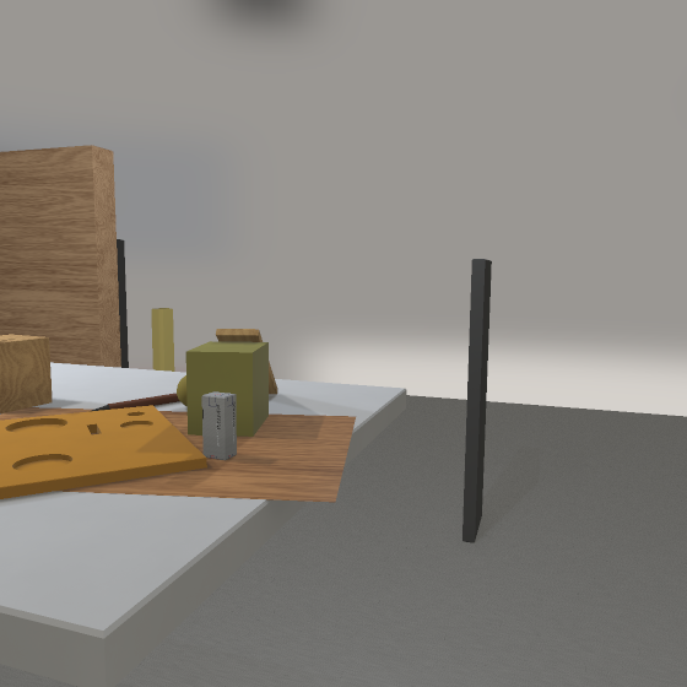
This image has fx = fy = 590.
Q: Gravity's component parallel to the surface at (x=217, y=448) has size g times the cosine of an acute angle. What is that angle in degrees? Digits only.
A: 0
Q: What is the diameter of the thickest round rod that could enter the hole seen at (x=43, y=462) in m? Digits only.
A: 0.041
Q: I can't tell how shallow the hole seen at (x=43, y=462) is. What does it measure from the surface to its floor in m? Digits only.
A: 0.004
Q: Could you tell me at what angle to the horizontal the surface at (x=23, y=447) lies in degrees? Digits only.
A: 0
